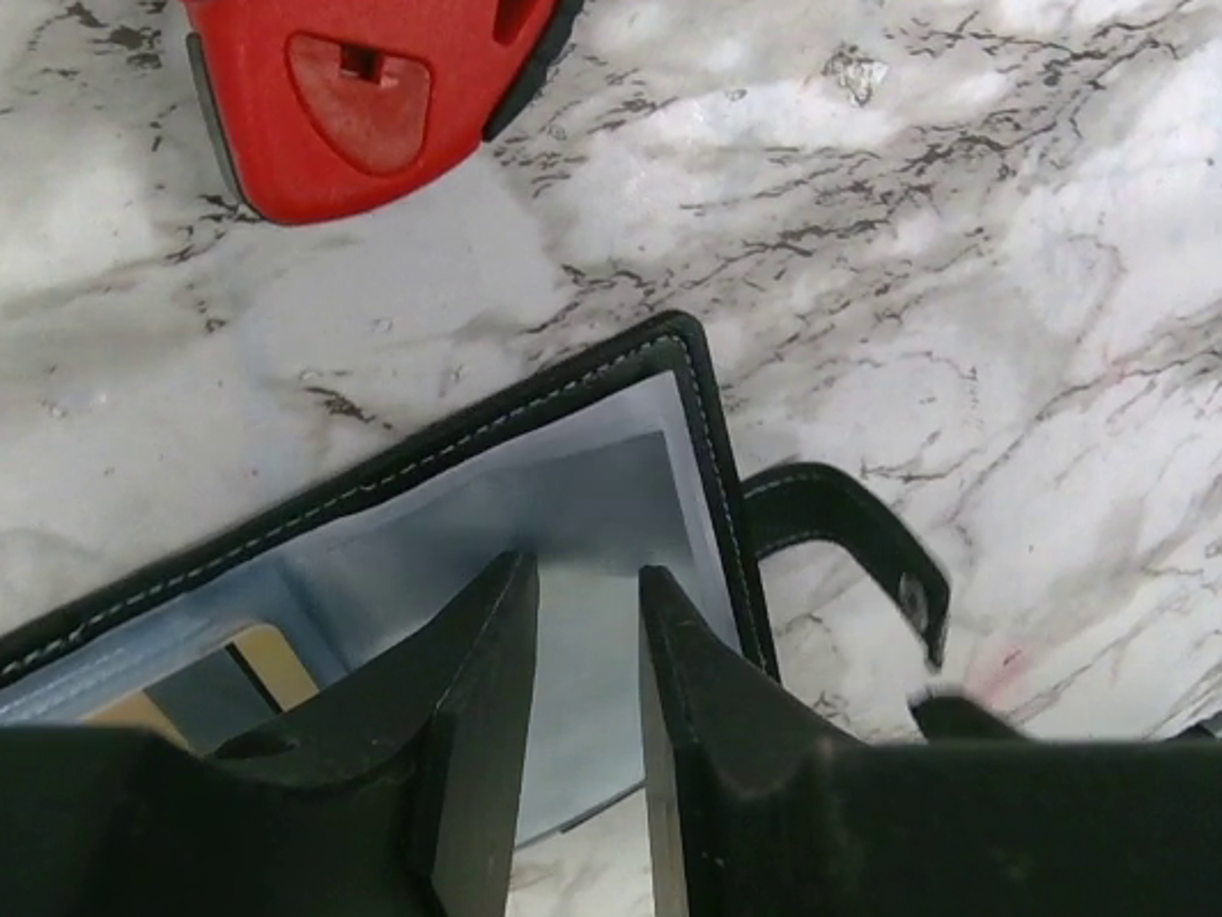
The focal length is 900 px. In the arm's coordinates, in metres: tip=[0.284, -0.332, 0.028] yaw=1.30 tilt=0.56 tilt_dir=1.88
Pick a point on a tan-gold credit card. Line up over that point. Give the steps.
Tan-gold credit card: at (251, 679)
Spot straight below the gripper: (556, 556)
Error right in the picture ≈ -0.052 m
Error up in the picture ≈ 0.003 m
Picture right, in the arm's axes = (cos(yaw), sin(yaw)) = (cos(1.30), sin(1.30)) = (0.267, 0.964)
Picture up, in the arm's axes = (-sin(yaw), cos(yaw)) = (-0.964, 0.267)
Move = error right · picture right + error up · picture up = -0.052 · (0.267, 0.964) + 0.003 · (-0.964, 0.267) = (-0.017, -0.049) m
Goal = tip + move = (0.284, -0.332) + (-0.017, -0.049) = (0.267, -0.381) m
Distance to move = √((-0.017)² + (-0.049)²) = 0.052 m
Lined up to begin with (within 0.02 m)? 0.052 ≥ 0.02, so no
